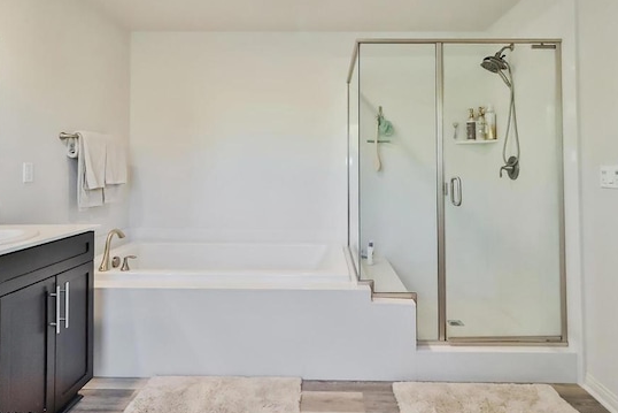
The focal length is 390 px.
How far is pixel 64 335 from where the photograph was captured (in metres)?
1.80

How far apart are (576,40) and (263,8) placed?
2.03 meters

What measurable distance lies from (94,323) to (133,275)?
319 millimetres

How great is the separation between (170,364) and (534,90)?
2787mm

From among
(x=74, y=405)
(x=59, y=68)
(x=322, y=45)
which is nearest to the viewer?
(x=74, y=405)

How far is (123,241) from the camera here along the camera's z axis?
10.7ft

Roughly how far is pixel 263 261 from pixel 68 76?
1.92 metres

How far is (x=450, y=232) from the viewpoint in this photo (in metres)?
2.58

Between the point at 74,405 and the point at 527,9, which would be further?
the point at 527,9

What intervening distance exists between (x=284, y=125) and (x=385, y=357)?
205 cm

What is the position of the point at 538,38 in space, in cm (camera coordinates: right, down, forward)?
(145, -106, 238)

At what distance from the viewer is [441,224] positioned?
8.03 ft

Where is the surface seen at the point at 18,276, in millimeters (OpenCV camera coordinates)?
(-1119, 269, 1526)

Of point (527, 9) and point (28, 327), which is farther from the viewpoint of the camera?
point (527, 9)

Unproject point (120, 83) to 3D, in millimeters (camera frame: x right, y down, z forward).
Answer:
(-1560, -1020, 3204)

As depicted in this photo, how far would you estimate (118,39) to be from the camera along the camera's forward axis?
316 centimetres

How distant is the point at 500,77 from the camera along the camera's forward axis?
2.67m

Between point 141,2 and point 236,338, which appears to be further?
point 141,2

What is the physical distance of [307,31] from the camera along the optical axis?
10.7ft

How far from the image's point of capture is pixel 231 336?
2202 mm

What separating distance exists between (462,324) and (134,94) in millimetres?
3148

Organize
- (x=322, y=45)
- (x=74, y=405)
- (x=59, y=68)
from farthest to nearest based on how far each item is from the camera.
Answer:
(x=322, y=45)
(x=59, y=68)
(x=74, y=405)

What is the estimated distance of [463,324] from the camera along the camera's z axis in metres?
2.37
